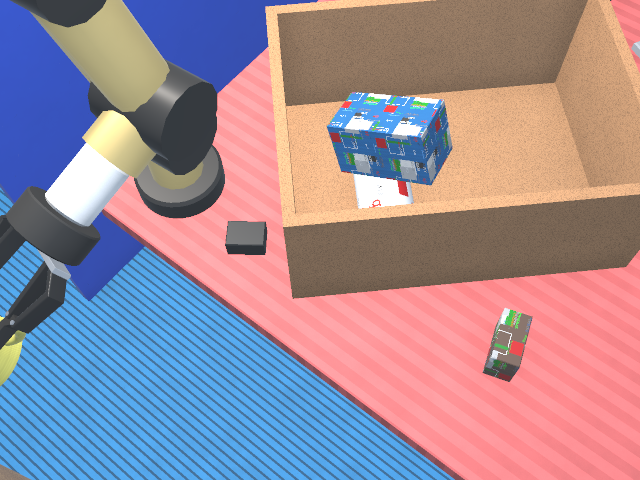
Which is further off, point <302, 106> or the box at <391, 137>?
Out of point <302, 106> and the box at <391, 137>, the one further from the camera is point <302, 106>.
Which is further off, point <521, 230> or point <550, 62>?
Out of point <521, 230> and point <550, 62>, the one further from the camera is point <550, 62>.
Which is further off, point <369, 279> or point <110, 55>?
Out of point <369, 279> and point <110, 55>, the one further from the camera is point <369, 279>.
